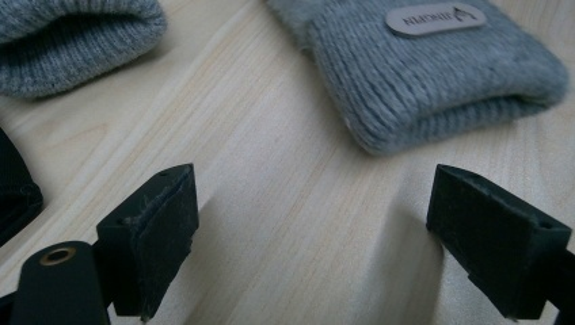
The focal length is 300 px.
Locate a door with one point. I'd need a view that shows the door, and this one doesn't.
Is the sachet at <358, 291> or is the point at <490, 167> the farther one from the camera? The camera can't see the sachet from here.
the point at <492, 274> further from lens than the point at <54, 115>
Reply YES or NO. NO
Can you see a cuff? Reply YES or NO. YES
